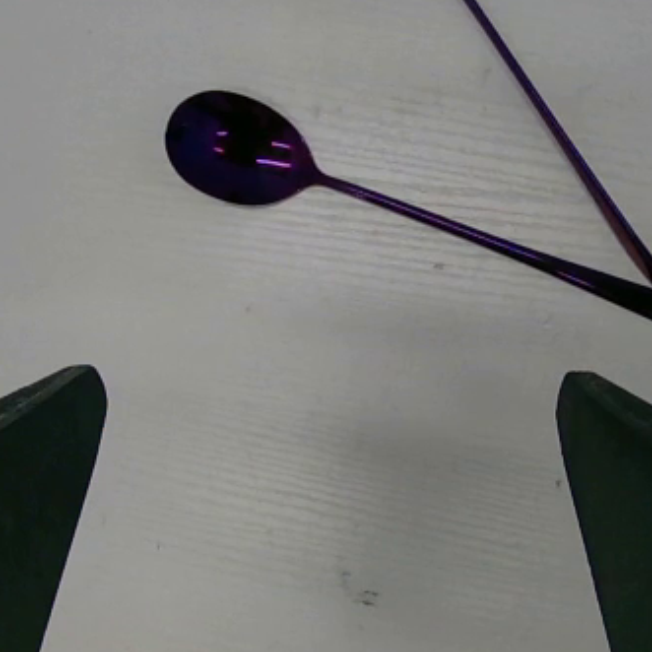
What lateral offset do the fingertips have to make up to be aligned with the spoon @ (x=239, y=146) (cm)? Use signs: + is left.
+3.8
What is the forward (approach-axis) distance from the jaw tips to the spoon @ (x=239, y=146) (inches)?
5.3
